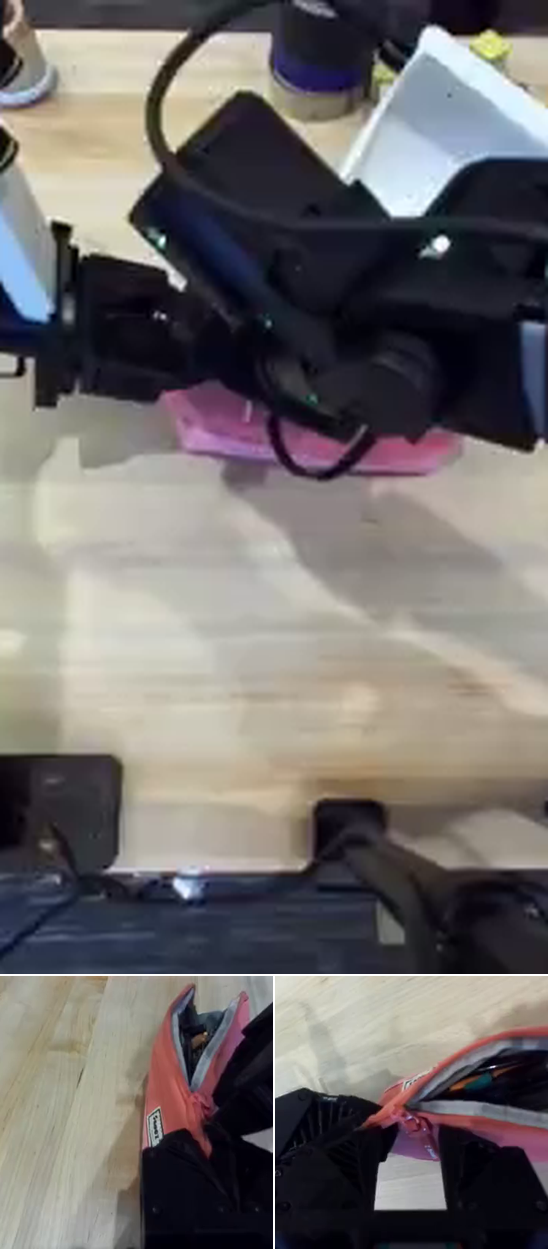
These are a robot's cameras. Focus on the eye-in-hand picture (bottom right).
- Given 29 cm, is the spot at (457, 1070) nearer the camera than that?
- yep
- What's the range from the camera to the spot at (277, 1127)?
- about 19.2 cm
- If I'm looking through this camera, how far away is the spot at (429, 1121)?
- about 19.2 cm
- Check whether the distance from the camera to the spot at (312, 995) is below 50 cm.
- yep
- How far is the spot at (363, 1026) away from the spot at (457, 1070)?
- about 15.5 cm
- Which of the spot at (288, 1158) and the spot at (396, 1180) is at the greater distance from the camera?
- the spot at (396, 1180)
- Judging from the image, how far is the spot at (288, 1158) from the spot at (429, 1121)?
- about 10.1 cm
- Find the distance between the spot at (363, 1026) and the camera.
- about 30.0 cm
